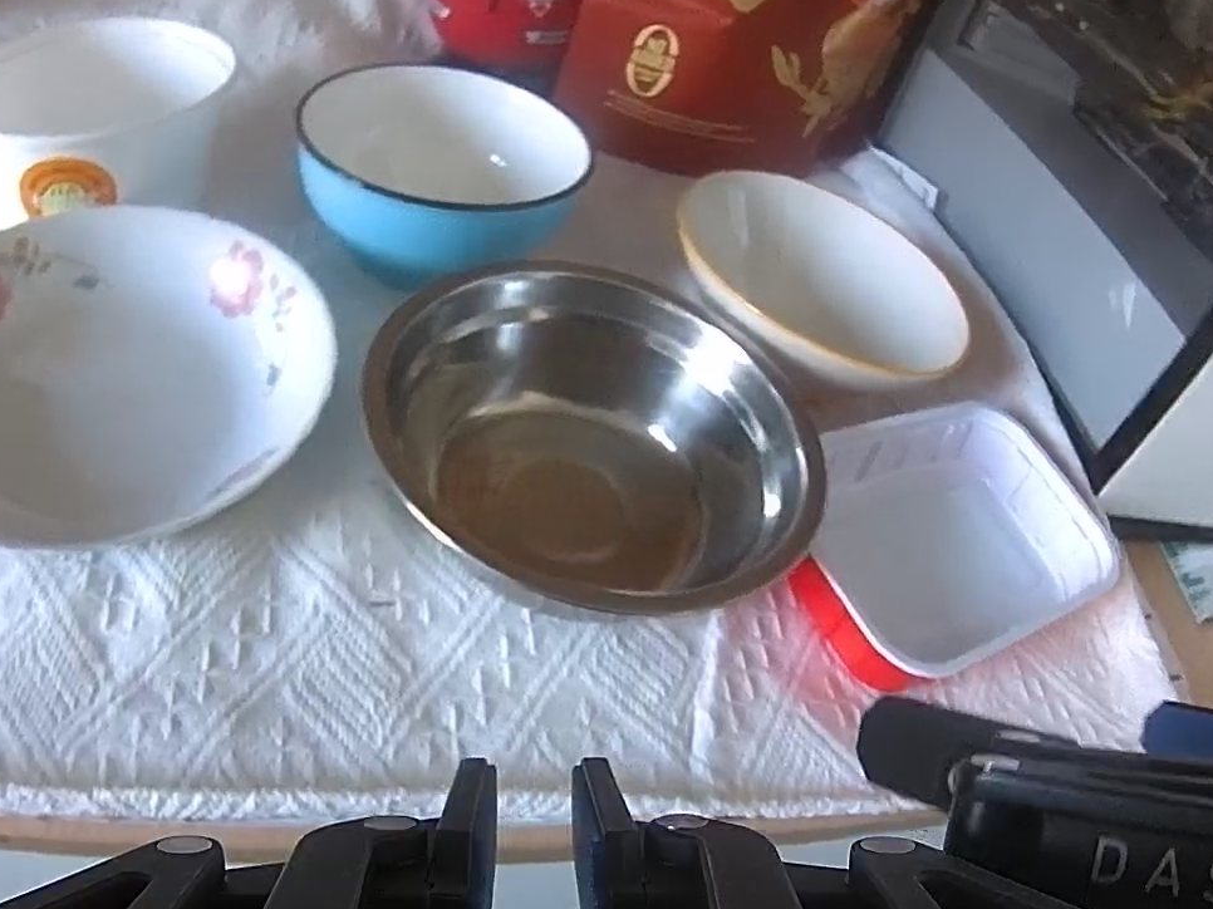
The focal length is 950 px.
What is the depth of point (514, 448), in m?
0.382
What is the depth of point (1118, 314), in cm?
41.0
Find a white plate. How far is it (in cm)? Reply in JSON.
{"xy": [102, 373], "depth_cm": 35.6}
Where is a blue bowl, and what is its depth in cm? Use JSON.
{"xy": [437, 170], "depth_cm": 45.3}
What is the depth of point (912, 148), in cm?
58.2
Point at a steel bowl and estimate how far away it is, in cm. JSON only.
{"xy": [570, 424], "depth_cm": 39.8}
